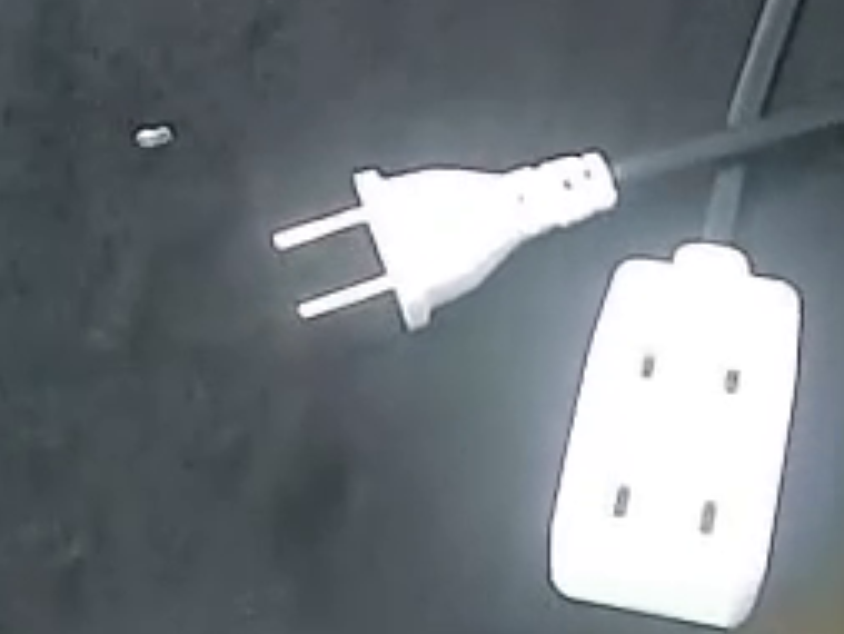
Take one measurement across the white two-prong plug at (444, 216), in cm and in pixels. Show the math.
True span ≈ 2.0 cm
Edge pixels: (441, 169), (451, 298)
Span in pixels = √((451 − 441)² + (298 − 169)²) = 129 px
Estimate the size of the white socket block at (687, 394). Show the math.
True span ≈ 5.6 cm
Edge pixels: (647, 611), (716, 243)
Span in pixels = √((716 − 647)² + (611 − 243)²) = 374 px
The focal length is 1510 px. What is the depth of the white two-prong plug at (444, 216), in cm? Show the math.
Distance = focal length × true span / span in pixels = 1510 × 2.0 / 129 = 23.4 cm
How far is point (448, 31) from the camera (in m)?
0.257
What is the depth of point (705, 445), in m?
0.207
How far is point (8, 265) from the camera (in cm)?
24.6
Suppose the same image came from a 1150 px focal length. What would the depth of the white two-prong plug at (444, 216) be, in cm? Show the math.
Distance = focal length × true span / span in pixels = 1150 × 2.0 / 129 = 17.8 cm
